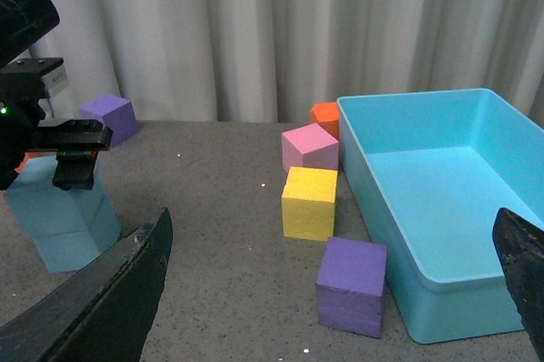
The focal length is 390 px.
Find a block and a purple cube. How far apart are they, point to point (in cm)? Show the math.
Block: pixel (352, 272), depth ~ 34.9 cm
Purple cube: pixel (111, 110), depth ~ 62.5 cm
Difference in the image plane ~ 37.9 cm
Depth difference = 62.5 - 34.9 = 27.6 cm
Straight-line distance = sqrt(difference in the image plane**2 + depth difference**2) = sqrt(37.9**2 + 27.6**2) = 46.9 cm
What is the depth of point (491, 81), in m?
0.697
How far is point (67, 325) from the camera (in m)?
0.062
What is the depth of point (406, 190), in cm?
54.2
